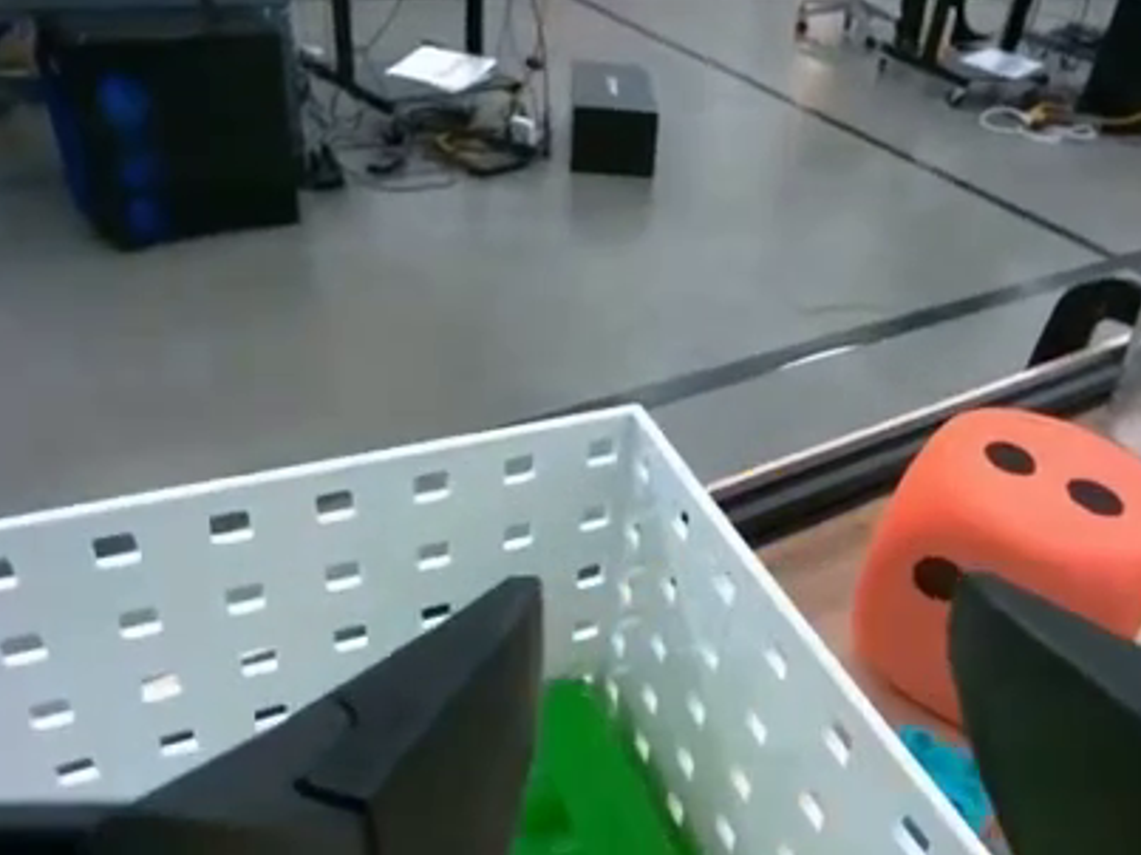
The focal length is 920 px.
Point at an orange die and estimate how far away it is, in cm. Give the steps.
Position in the image: (1031, 502)
Opposite edges: (888, 510), (1136, 634)
Size in the image = sqrt((1136 - 888)^2 + (634 - 510)^2) = 277 px
True size ≈ 7.9 cm
Depth = focal length * true size / size in the image = 920 * 7.9 / 277 = 26.2 cm
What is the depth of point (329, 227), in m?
2.416
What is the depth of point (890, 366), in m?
2.145
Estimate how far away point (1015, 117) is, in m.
3.850
